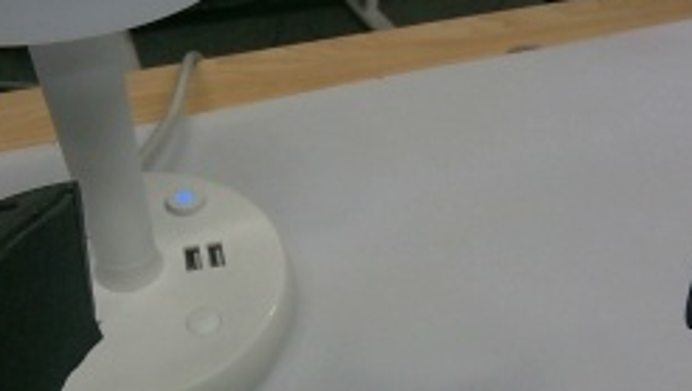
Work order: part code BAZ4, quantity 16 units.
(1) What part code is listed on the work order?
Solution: BAZ4
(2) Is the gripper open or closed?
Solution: I can't tell, because the photo doesn't show enough of the gripper.
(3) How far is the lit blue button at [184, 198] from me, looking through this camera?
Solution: I'd say 253 millimeters.
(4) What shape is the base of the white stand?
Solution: The base of the stand is round, like a thick disc.
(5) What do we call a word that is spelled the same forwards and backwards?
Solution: It is called a palindrome.
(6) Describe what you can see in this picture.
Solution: A white lamp-like stand with two USB-style ports and a glowing blue button sits on a pale surface with a wooden edge, with a cable behind it and a dark object at the left.
